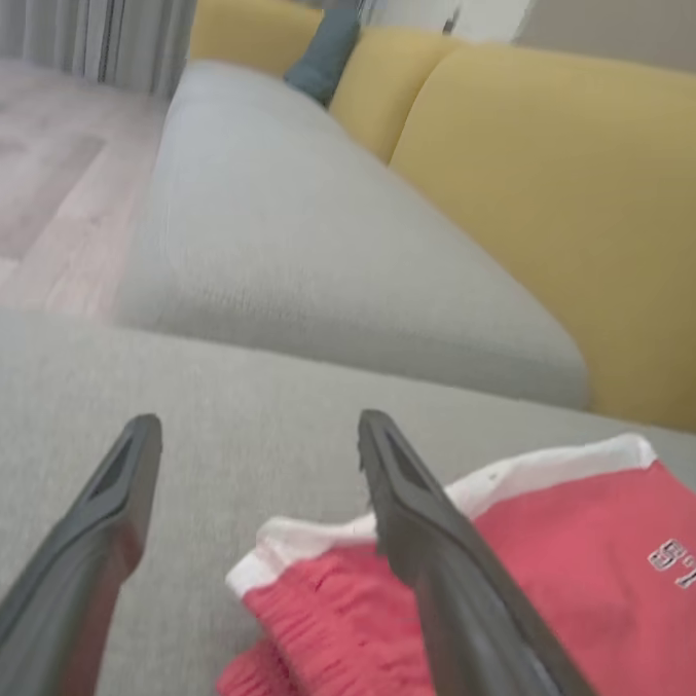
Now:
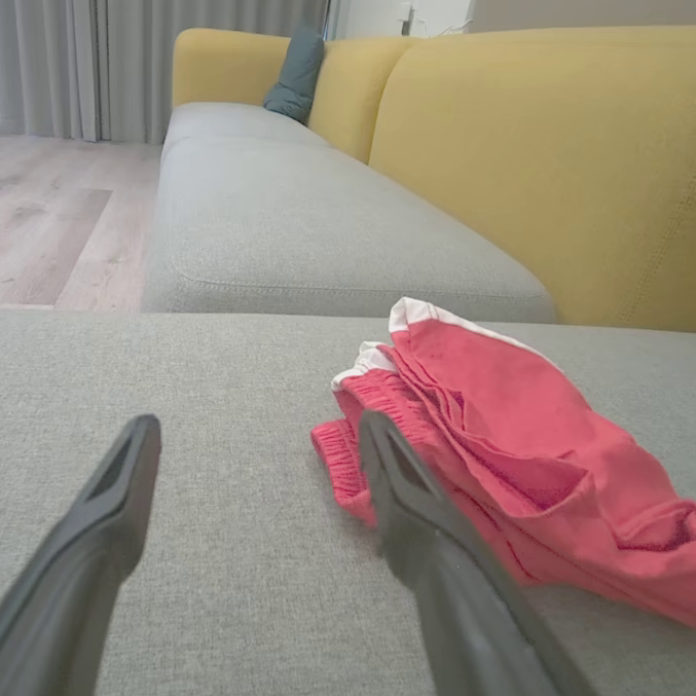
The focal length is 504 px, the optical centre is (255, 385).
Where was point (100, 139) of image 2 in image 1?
[102, 80]
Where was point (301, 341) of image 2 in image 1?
[333, 424]
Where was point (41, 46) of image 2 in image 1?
out of view
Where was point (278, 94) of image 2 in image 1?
[302, 70]
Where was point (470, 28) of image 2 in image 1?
[520, 41]
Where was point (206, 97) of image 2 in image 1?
[224, 57]
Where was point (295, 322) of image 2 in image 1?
[322, 384]
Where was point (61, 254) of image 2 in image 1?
[38, 202]
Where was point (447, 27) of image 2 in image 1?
[495, 35]
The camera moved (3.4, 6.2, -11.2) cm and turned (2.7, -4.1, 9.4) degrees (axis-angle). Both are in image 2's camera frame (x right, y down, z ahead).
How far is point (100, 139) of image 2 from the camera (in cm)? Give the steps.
Match in image 1: (102, 80)
Lens distortion: small
Corrected for the turn = (102, 80) rotated by (-2.7, 4.1, -9.4) degrees = (101, 142)
Parallax in y = 142 - 139 = 3 px, too small to triangulate
Estimated depth ≈ 334.3 cm
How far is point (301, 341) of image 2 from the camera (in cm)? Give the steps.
Match in image 1: (333, 424)
Lens distortion: small
Corrected for the turn = (333, 424) rotated by (-2.7, 4.1, -9.4) degrees = (378, 432)
Parallax in y = 432 - 341 = 91 px
Pixels from centre = 432 - 385 = 47 px
Depth = (focal length · move down - pixels from centre · move ahead) / parallax = (504 · 6.2 - 47 · (-11.2)) / 91 = (3124.8 - (-526.4)) / 91 = 3651.2 / 91 = 40.1 cm
